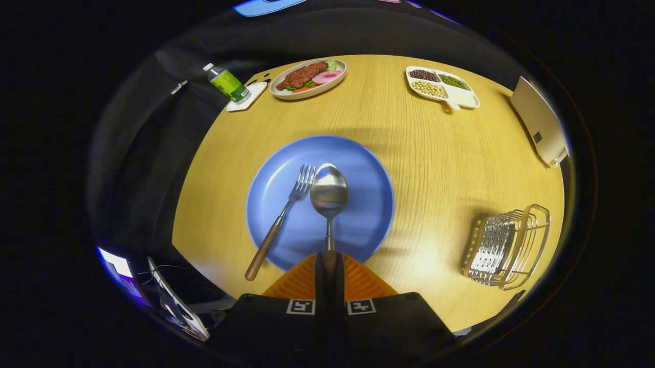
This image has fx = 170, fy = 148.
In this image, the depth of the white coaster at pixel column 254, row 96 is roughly thirty-nine centimetres.
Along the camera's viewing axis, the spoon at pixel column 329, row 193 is seventeen centimetres out.
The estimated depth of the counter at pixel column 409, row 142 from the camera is twenty-two centimetres.
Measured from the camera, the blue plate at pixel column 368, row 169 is twenty-one centimetres away.
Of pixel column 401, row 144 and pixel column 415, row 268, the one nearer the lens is pixel column 415, row 268.
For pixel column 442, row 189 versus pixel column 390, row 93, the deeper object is pixel column 390, row 93.
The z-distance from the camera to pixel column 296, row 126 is twenty-nine centimetres.
